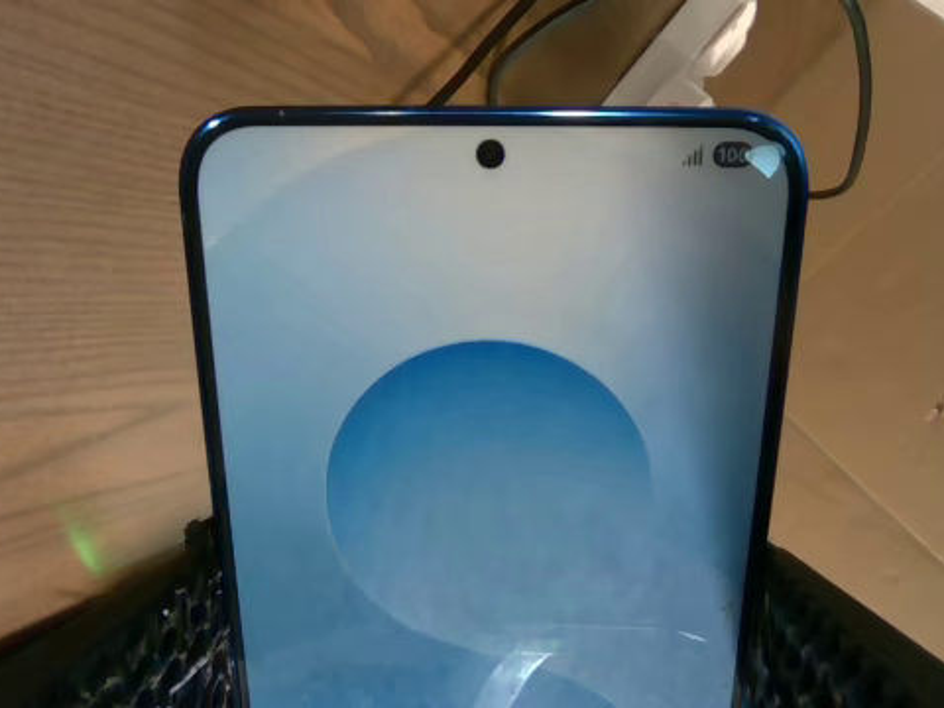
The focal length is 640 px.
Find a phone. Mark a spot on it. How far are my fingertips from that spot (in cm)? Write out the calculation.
Where the fingertips would meet: at (487, 581), depth ≈ 9.5 cm
Phone: at (492, 282), depth ≈ 7.8 cm
Ahead = object depth - fingertip depth = 7.8 - 9.5 = -1.7 cm
Right of the fingertips ≈ 0.1 cm
Down from the fingertips ≈ -4.3 cm
Total distance = √(ahead² + right² + down²) = √((-1.7)² + 0.1² + (-4.3)²) = 4.6 cm
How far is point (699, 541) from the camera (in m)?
0.086
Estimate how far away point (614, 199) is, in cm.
7.6
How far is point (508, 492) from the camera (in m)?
0.085
